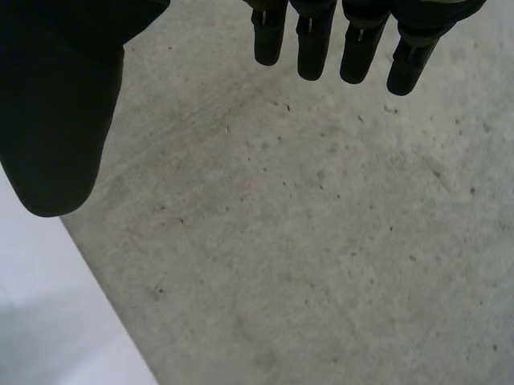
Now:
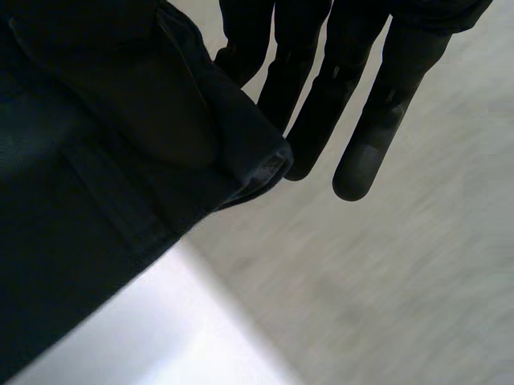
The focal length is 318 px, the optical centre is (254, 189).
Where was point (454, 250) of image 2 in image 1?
[384, 292]
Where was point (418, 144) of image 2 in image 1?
[364, 183]
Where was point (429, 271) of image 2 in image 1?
[359, 311]
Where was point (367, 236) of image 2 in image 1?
[304, 268]
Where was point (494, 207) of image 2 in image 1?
[425, 254]
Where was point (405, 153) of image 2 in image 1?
[351, 190]
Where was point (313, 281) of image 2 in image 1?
[242, 310]
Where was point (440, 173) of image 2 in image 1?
[381, 214]
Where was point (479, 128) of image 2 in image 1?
[420, 177]
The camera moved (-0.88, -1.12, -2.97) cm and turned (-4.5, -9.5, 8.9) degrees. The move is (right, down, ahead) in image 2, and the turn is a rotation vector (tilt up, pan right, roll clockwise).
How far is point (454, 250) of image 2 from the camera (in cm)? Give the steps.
Same point in image 1: (384, 292)
Lens distortion: small
Without the rotation = (384, 292) rotated by (4.5, 9.5, -8.9) degrees = (461, 246)
Shift in x = 461 − 454 = 7 px, too small to triangulate
Depth ≈ 50.0 cm
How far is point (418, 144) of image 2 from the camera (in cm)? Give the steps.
Same point in image 1: (364, 183)
Lens distortion: small
Without the rotation = (364, 183) rotated by (4.5, 9.5, -8.9) degrees = (424, 134)
Shift in y = 134 − 144 = -10 px
Pixels from centre = 134 − 189 = -55 px
Depth = (focal length × move down − pixels from centre × move ahead) / shift = (318 × (-1.12) − (-55) × (-2.97)) / (-10) = (-356.16 − 163.35) / (-10) = -519.51 / (-10) = 52.0 cm
